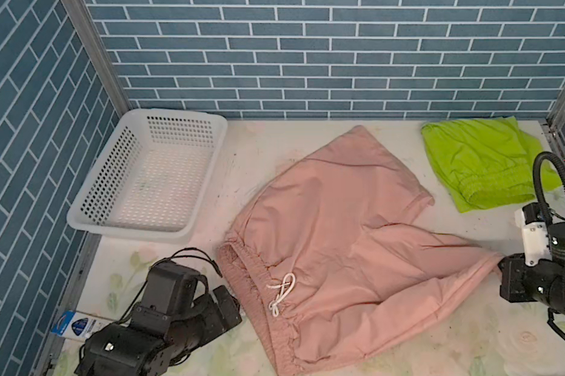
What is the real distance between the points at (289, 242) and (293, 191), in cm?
15.2
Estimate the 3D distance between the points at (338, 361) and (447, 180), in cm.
51.6
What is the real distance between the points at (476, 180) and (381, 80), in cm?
35.7
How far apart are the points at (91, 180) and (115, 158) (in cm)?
8.9
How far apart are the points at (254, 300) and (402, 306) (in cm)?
30.0
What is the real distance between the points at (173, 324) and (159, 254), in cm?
45.0
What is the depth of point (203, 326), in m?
0.676
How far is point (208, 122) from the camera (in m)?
1.123
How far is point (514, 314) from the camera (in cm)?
90.2
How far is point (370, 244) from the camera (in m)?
0.969
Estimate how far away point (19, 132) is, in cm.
82.8
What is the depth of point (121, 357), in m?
0.504
